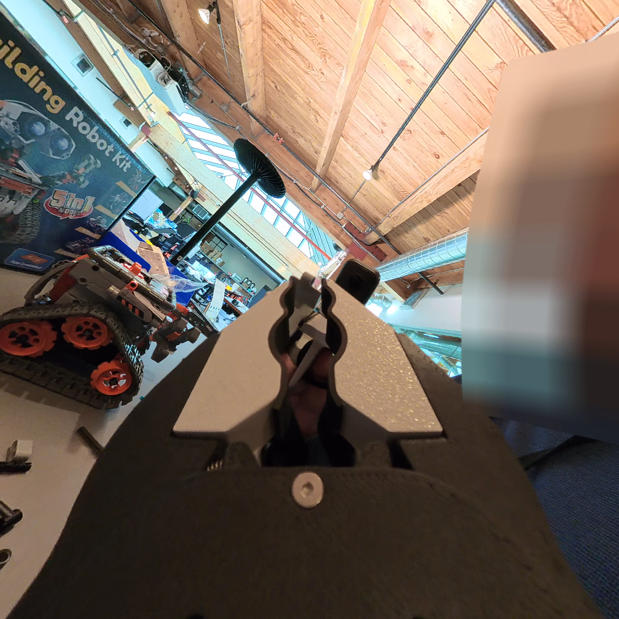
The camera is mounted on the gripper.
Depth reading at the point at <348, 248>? It's 445.8 cm away.
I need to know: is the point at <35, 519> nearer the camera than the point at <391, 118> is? yes
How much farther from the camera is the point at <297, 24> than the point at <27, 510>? Approximately 227.0 cm.
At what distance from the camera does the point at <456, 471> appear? Roughly 5.6 cm.
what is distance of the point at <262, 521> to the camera Around 4.5 cm.
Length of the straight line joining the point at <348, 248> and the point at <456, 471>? Roughly 457.6 cm in a straight line.
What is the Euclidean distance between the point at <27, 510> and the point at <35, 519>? Somewhere around 0.7 cm.
